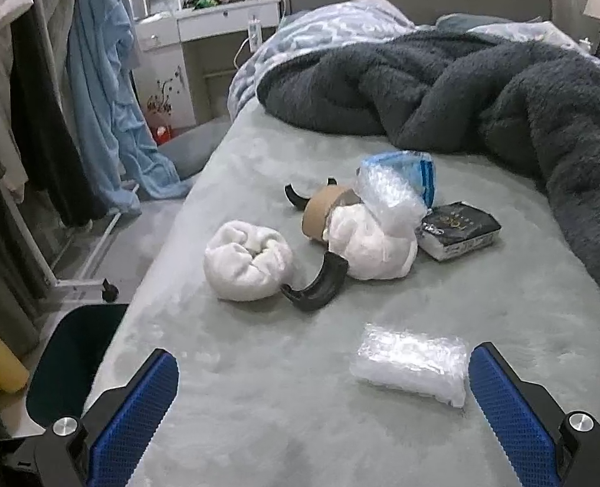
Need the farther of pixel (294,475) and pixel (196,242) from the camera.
pixel (196,242)

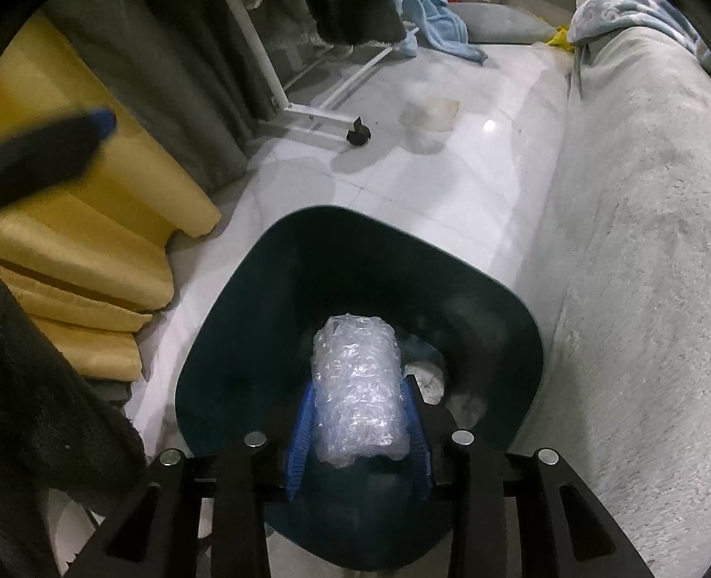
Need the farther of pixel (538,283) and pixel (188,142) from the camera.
pixel (188,142)

